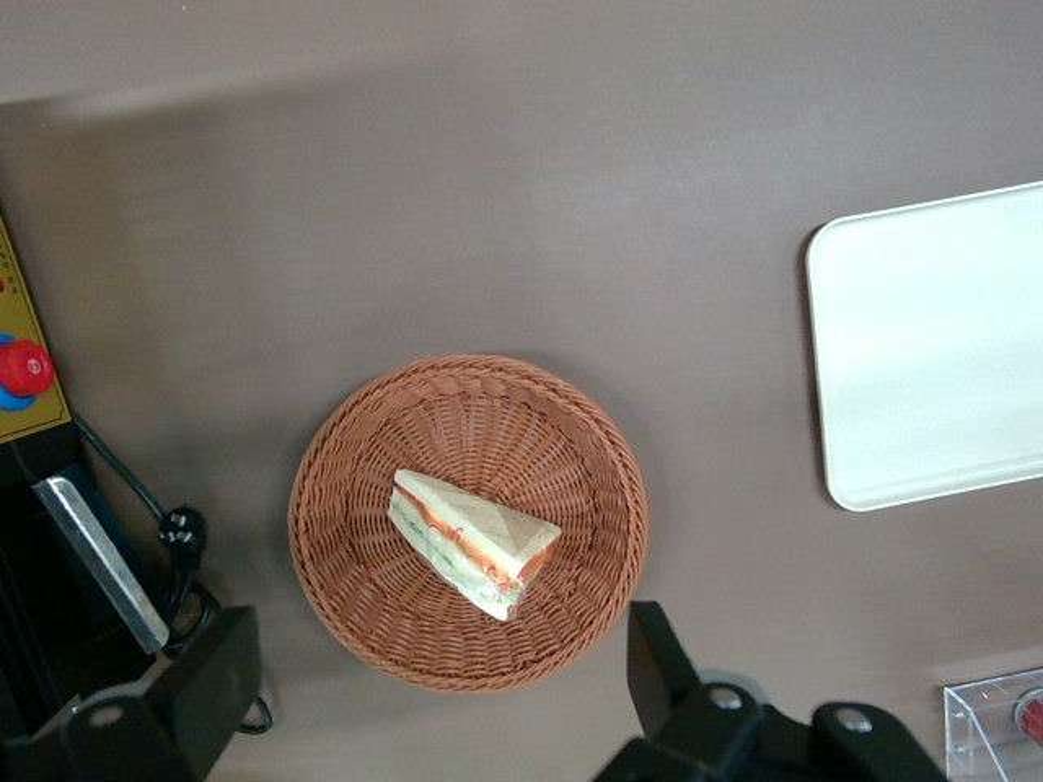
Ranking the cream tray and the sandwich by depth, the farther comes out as the cream tray.
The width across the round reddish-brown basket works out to 0.291 m.
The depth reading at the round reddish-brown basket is 0.548 m.
